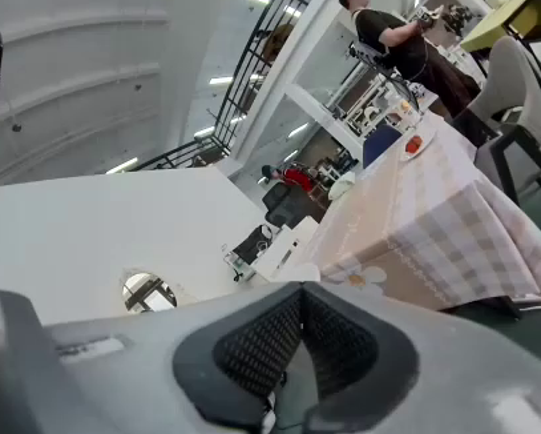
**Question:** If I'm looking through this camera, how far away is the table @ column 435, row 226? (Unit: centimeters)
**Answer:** 29.7 centimeters

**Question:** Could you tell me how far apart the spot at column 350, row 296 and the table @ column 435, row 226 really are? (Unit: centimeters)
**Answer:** 33.2 centimeters

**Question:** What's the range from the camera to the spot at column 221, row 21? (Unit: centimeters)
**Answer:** 314.2 centimeters

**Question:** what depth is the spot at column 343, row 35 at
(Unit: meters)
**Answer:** 2.572 meters

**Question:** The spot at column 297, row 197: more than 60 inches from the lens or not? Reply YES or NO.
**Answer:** YES

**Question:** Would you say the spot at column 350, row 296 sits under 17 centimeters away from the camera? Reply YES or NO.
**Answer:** YES

